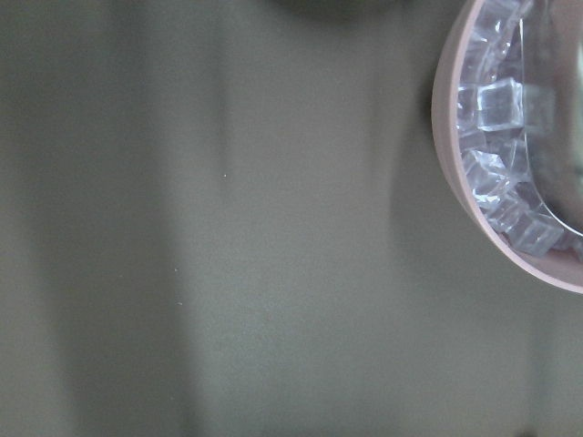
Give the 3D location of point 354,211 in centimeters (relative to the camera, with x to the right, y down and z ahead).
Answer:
(4.3, -0.4, 29.3)

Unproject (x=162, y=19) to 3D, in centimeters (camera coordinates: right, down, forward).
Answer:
(-7.9, -12.1, 25.7)

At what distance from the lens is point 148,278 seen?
11.49 inches

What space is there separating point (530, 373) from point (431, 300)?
108 millimetres

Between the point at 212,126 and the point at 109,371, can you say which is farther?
the point at 109,371

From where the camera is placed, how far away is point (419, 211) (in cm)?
29.7

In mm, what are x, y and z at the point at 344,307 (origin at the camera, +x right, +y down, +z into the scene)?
(38, 66, 308)

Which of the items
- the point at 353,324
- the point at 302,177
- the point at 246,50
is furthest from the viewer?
the point at 353,324

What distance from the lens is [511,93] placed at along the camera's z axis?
0.23m

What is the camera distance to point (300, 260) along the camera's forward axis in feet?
0.98

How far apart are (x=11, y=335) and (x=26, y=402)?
0.05 meters

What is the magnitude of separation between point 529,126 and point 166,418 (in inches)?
12.32

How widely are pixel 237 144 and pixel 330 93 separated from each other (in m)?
0.07

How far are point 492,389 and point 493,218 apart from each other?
0.17 m

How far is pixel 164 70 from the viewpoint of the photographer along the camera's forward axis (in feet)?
0.86

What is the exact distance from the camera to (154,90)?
26.6cm

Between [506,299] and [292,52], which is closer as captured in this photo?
[292,52]

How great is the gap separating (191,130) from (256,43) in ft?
0.23

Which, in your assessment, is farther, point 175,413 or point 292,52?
point 175,413

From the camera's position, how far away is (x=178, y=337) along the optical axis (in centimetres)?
30.3

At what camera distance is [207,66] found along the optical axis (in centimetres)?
26.5

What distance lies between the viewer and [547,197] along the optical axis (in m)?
0.22

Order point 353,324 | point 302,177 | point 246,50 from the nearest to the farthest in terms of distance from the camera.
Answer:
1. point 246,50
2. point 302,177
3. point 353,324
